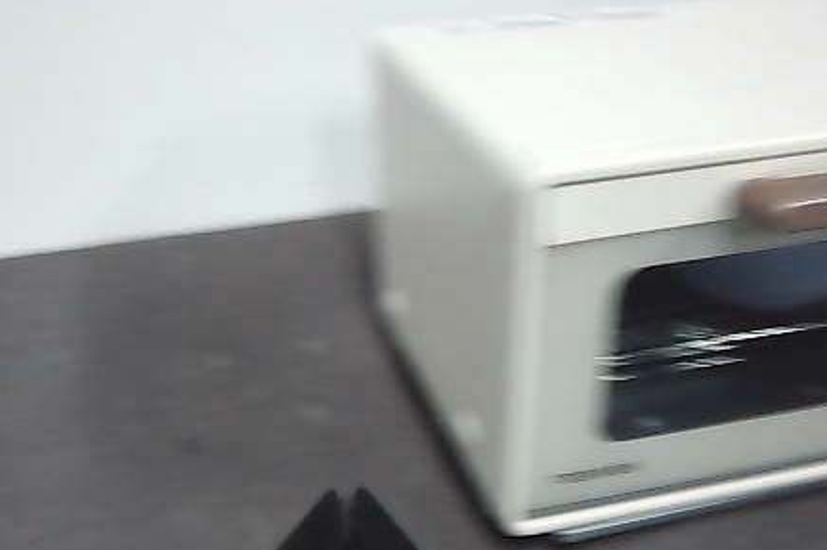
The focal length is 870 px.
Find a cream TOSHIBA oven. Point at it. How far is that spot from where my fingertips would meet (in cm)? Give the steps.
Where the fingertips would meet: pixel (356, 513), depth ~ 12.3 cm
Cream TOSHIBA oven: pixel (659, 235), depth ~ 32.8 cm
Forward = object depth - fingertip depth = 32.8 - 12.3 = 20.5 cm
Right of the fingertips ~ 11.6 cm
Down from the fingertips ~ -5.6 cm
Total distance = sqrt(forward**2 + right**2 + down**2) = sqrt(20.5**2 + 11.6**2 + (-5.6)**2) = 24.2 cm
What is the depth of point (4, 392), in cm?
55.4
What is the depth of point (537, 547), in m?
0.426
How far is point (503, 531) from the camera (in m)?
0.435
